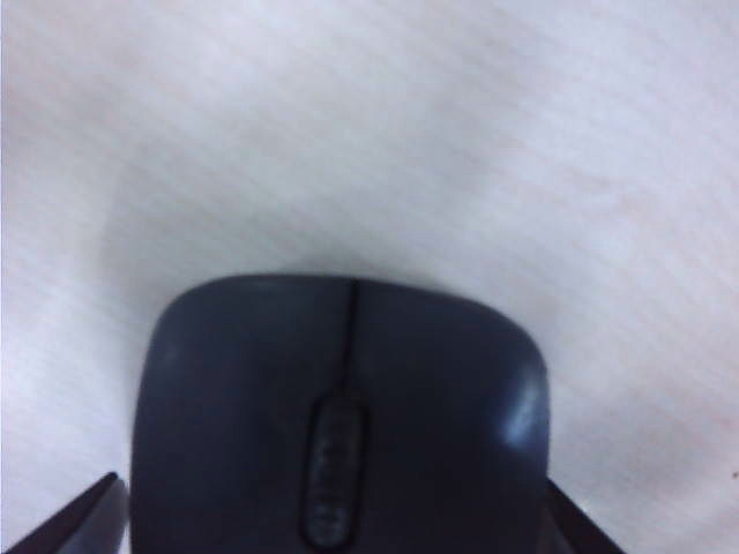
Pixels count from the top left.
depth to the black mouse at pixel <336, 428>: 8.5 cm
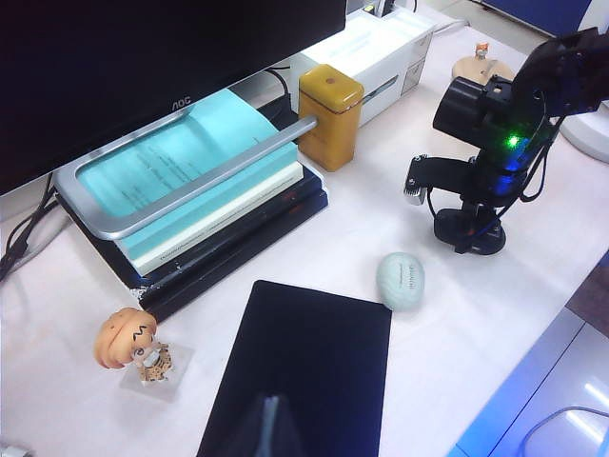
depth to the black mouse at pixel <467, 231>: 55.5 cm
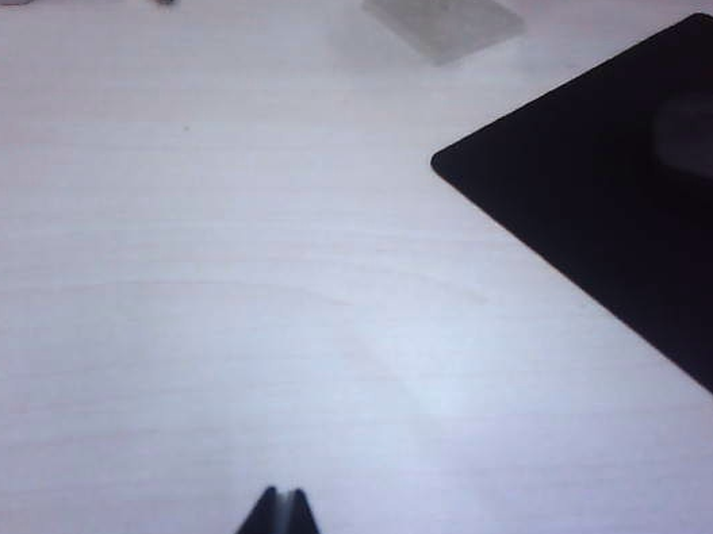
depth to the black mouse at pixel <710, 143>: 23.7 cm
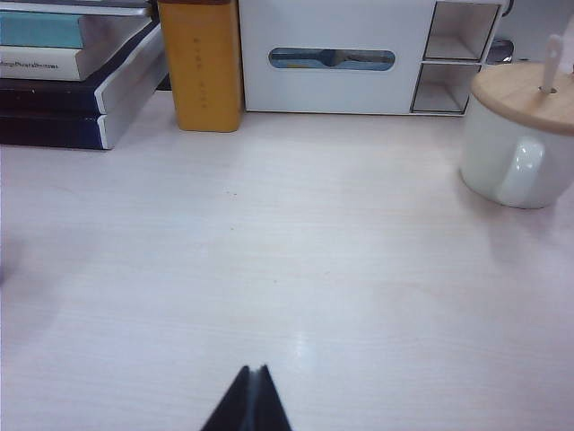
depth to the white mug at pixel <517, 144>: 27.9 cm
